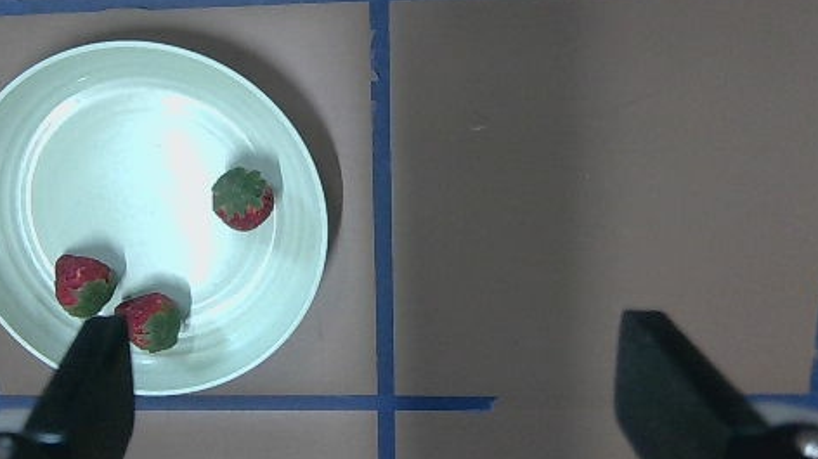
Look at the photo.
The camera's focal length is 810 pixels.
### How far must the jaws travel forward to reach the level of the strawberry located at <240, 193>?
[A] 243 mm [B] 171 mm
[A]

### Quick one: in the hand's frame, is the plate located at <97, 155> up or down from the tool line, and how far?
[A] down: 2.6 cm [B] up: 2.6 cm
[A]

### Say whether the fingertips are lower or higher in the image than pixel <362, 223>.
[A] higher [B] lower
[B]

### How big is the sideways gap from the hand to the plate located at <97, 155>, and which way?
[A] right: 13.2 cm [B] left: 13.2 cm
[B]

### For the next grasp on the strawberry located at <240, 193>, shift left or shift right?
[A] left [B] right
[A]

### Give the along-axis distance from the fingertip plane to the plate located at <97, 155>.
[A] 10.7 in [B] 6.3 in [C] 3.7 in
[A]

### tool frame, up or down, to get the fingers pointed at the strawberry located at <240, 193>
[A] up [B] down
[B]

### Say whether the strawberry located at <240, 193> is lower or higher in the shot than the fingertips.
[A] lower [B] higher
[B]

